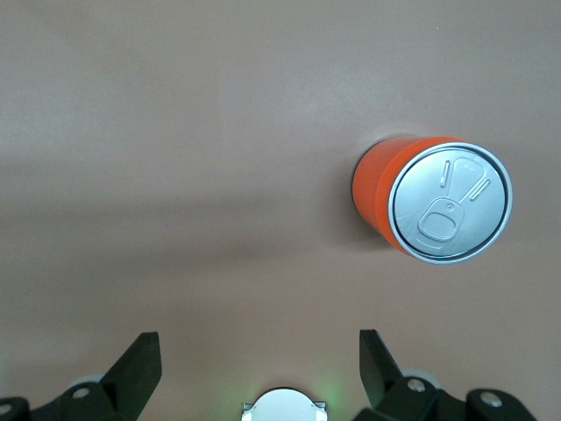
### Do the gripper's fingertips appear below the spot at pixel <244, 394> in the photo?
no

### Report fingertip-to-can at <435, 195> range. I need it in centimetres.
37 cm

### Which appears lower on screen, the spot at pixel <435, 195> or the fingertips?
the fingertips

